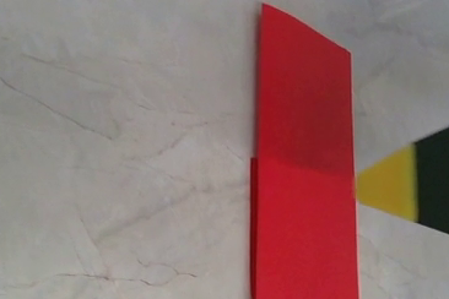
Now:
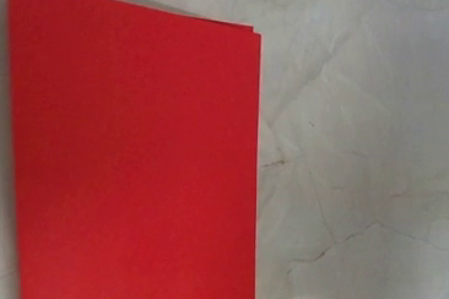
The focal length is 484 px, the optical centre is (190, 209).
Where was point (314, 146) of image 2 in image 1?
[379, 112]
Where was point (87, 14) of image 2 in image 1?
[282, 18]
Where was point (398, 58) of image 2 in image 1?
[421, 79]
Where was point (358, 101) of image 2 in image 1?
[401, 96]
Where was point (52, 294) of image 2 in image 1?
[265, 134]
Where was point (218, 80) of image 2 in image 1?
[332, 61]
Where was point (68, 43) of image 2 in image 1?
[275, 27]
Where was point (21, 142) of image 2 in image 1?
[258, 62]
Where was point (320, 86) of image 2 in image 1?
[380, 81]
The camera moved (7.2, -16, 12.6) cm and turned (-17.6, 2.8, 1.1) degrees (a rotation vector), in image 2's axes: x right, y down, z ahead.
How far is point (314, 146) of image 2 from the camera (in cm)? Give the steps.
In image 1: (379, 112)
Lens distortion: small
Corrected for the turn = (379, 112) rotated by (17.6, -2.8, -1.1) degrees = (369, -59)
Disparity in y = -59 - 146 = -205 px
Pixels from centre = -59 - 209 = -268 px
Depth = (focal length * move down - pixels from centre * move ahead) / disparity = (484 * (-16) - (-268) * 12.6) / (-205) = (-7744 - (-3376.8)) / (-205) = -4367.2 / (-205) = 21.3 cm
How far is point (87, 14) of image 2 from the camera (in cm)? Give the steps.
In image 1: (282, 18)
Lens distortion: small
Corrected for the turn = (282, 18) rotated by (17.6, -2.8, -1.1) degrees = (267, -184)
Disparity in y = -184 - 14 = -198 px
Pixels from centre = -184 - 209 = -393 px
Depth = (focal length * move down - pixels from centre * move ahead) / disparity = (484 * (-16) - (-393) * 12.6) / (-198) = (-7744 - (-4951.8)) / (-198) = -2792.2 / (-198) = 14.1 cm
